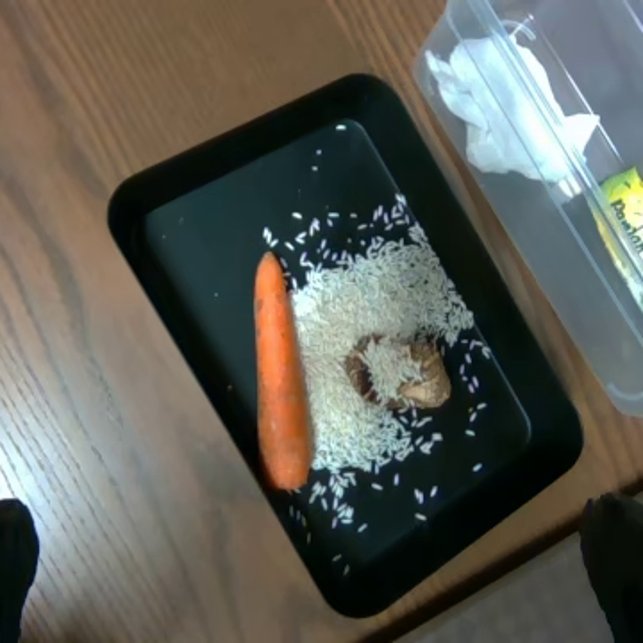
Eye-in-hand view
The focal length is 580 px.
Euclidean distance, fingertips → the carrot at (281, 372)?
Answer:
23.7 centimeters
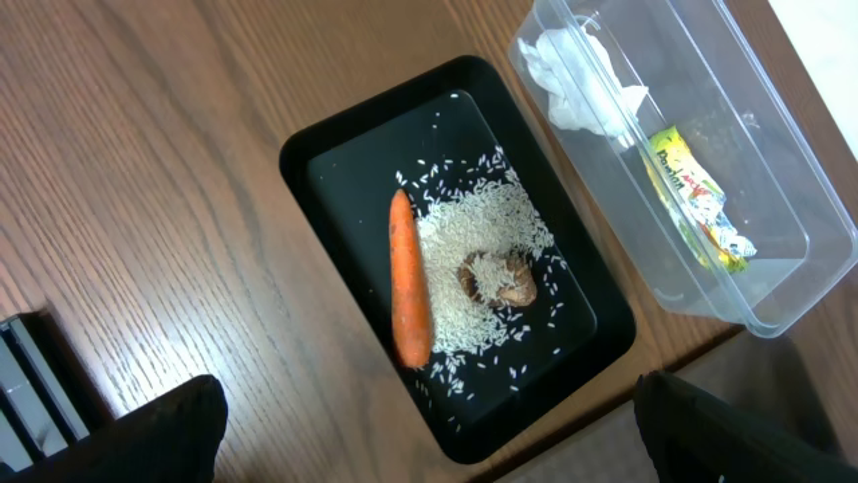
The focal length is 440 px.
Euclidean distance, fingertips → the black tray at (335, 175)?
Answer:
27.8 centimeters
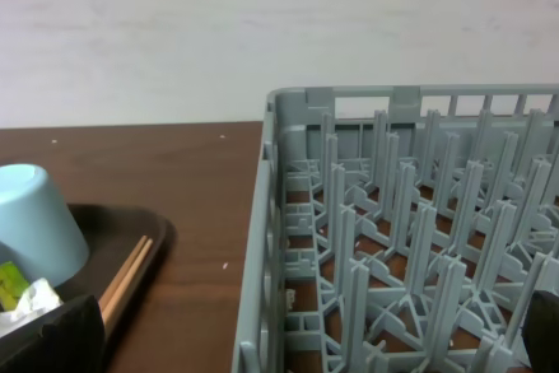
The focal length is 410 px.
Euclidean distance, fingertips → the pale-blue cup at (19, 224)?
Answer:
28.9 centimeters
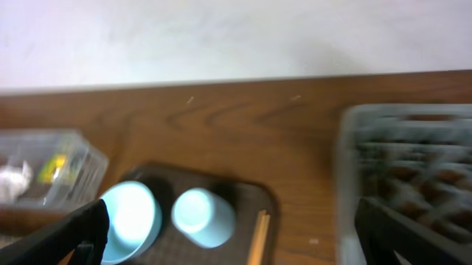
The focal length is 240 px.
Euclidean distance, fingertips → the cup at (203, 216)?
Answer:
22.3 centimeters
